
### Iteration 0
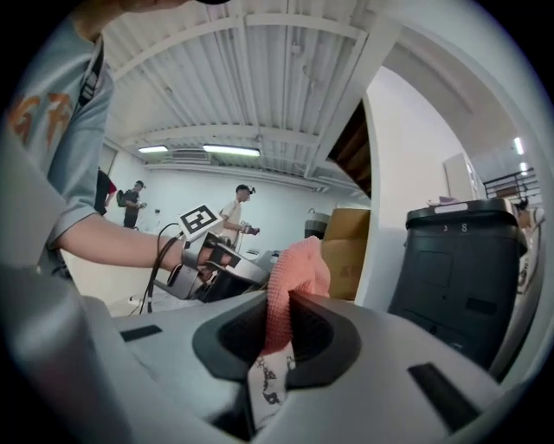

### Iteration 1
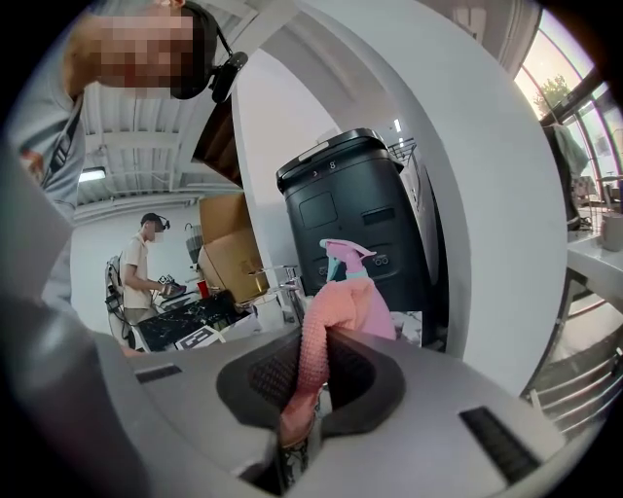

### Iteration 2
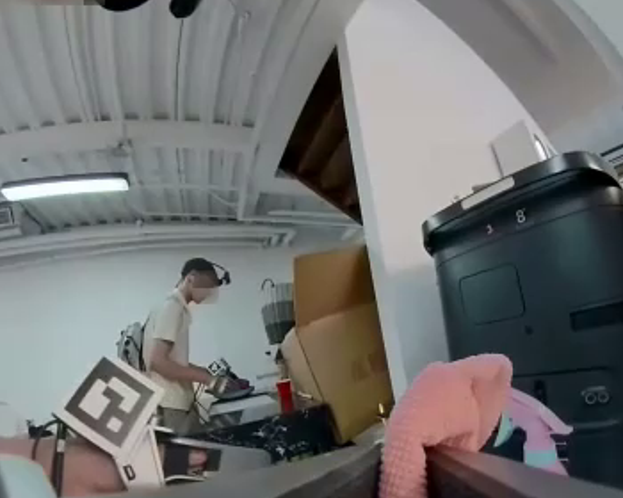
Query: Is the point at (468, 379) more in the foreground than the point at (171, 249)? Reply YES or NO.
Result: YES
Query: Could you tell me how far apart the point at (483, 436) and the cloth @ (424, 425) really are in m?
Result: 0.03 metres
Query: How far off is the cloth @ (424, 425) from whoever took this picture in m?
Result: 0.08 metres
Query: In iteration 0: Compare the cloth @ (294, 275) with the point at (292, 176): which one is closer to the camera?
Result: the cloth @ (294, 275)
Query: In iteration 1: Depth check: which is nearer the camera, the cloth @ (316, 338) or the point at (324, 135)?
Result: the cloth @ (316, 338)
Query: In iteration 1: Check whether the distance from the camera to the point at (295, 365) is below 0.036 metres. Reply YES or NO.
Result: NO
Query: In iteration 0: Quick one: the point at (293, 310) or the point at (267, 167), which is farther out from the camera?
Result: the point at (267, 167)
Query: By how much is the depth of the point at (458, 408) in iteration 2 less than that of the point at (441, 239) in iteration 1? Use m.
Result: 0.49 metres
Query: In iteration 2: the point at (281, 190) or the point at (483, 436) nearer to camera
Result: the point at (483, 436)
